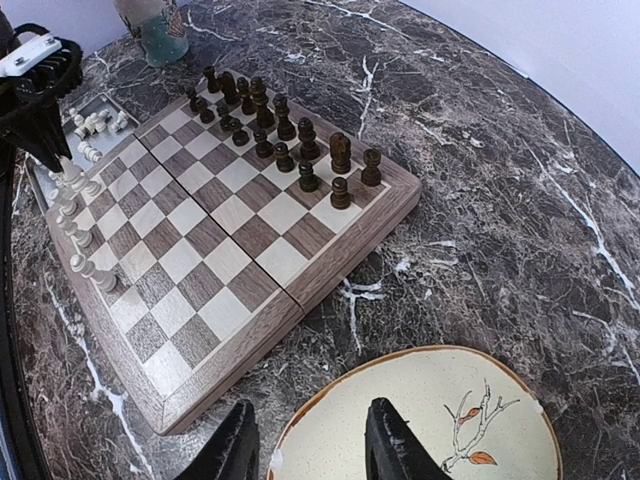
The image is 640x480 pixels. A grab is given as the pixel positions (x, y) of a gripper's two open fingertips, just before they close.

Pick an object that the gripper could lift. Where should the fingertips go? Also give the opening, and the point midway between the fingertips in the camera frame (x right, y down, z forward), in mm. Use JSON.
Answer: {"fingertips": [[52, 210], [71, 191]], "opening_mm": 32, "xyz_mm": [-276, -44, 308]}

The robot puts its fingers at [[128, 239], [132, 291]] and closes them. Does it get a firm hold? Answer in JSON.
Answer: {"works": false, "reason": "misses"}

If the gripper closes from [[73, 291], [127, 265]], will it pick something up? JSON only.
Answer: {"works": true}

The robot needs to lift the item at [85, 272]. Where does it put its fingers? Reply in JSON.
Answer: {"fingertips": [[88, 296], [109, 258]]}

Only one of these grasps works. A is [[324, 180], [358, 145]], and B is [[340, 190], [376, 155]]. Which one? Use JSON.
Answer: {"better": "A", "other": "slips"}

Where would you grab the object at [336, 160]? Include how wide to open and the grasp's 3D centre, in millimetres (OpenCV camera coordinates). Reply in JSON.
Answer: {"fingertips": [[322, 178], [359, 148]], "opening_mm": 45, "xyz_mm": [25, -64, 279]}

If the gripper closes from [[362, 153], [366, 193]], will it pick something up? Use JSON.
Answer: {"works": false, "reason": "blocked"}

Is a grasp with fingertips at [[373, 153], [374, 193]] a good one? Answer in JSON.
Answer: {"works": true}

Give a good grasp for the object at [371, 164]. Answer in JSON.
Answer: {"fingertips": [[355, 176], [387, 177]]}

